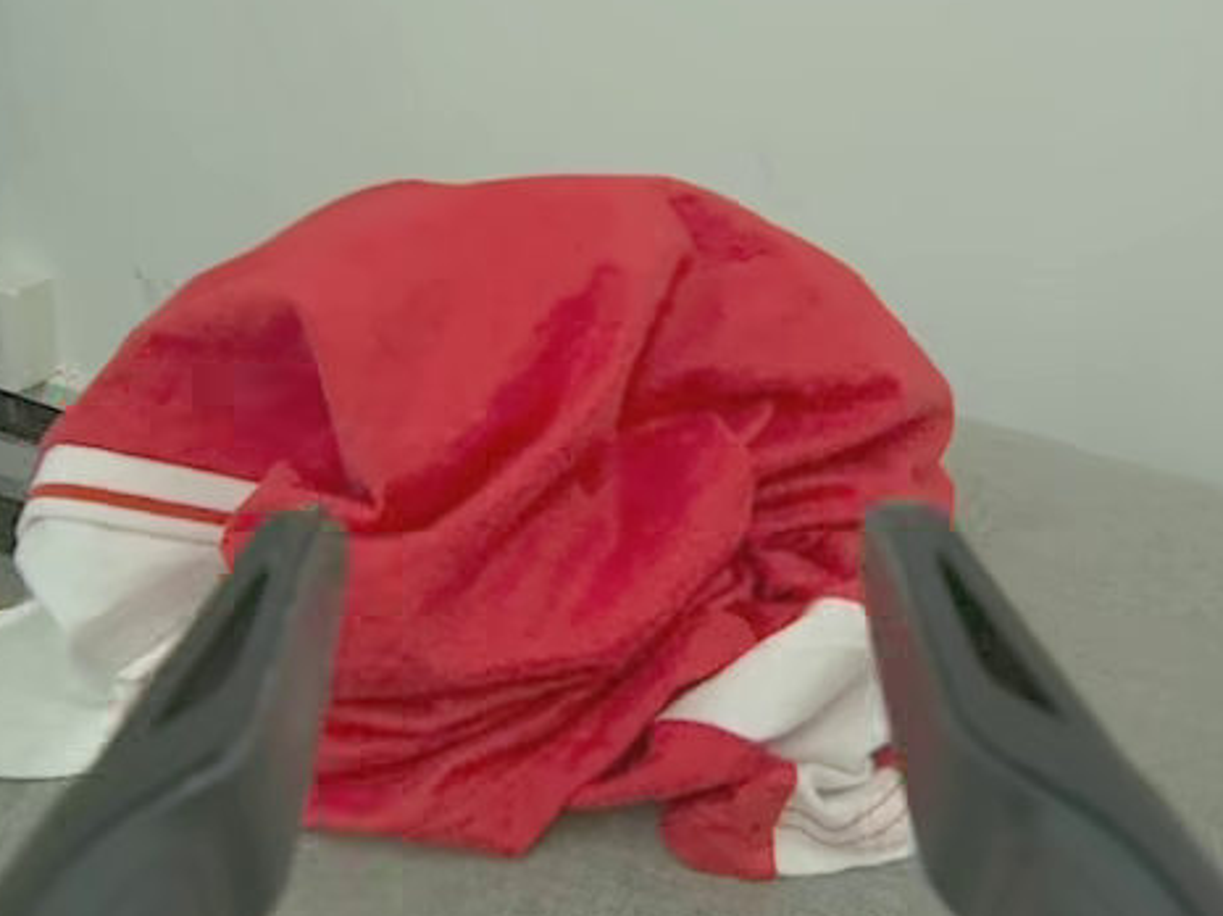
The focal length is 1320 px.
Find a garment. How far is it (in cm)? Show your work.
Position in the image: (600, 401)
Opposite edges: (398, 835), (475, 184)
Size in the image = √((475 - 398)² + (835 - 184)²) = 656 px
True size ≈ 14.2 cm
Depth = focal length · true size / size in the image = 1320 · 14.2 / 656 = 28.6 cm
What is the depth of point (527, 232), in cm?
29.7
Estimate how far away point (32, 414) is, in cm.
104.9
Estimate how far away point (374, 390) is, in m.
0.270
